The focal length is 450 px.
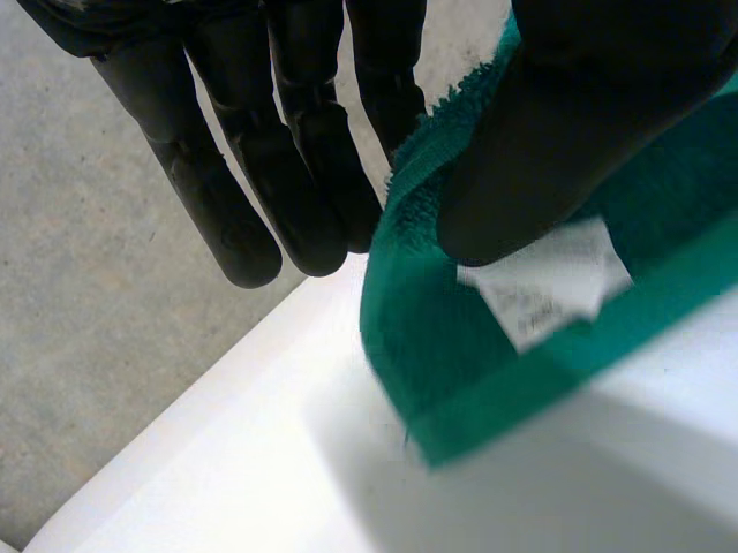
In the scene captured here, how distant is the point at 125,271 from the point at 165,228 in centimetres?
6.2

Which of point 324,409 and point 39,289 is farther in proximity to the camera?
point 39,289

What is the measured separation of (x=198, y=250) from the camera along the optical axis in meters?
0.508

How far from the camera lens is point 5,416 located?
45.8cm

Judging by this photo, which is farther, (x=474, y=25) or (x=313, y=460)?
(x=474, y=25)

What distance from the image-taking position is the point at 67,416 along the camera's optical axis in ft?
1.567

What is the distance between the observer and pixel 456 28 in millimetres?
598

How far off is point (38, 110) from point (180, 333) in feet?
0.863

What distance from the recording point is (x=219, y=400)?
1.397ft

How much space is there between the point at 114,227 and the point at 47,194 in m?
0.067

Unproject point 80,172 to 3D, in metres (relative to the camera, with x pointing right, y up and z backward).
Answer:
(-0.297, 0.111, -0.459)

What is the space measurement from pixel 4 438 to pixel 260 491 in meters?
0.362

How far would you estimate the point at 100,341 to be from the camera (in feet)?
1.581

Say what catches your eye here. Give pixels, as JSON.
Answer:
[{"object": "green towel", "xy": [461, 334]}]

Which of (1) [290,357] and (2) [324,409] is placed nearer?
(2) [324,409]

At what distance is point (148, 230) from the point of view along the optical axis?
1.599ft

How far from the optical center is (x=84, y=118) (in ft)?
1.494

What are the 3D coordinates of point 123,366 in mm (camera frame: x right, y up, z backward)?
(-269, -95, -493)
